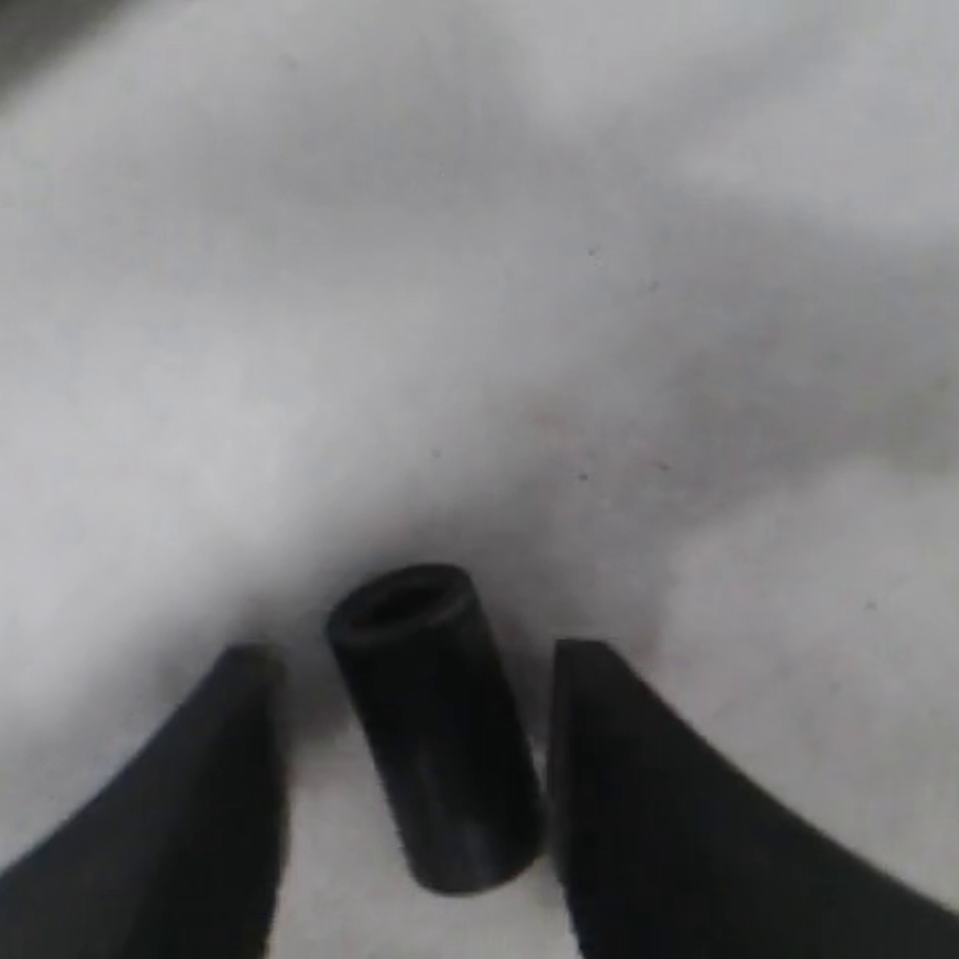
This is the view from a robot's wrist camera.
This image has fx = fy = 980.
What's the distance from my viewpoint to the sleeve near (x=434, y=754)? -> It's about 10.8 centimeters away.
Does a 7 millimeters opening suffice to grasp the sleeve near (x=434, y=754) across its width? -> No
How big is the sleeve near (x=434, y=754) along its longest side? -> I'd guess 3.8 centimeters.
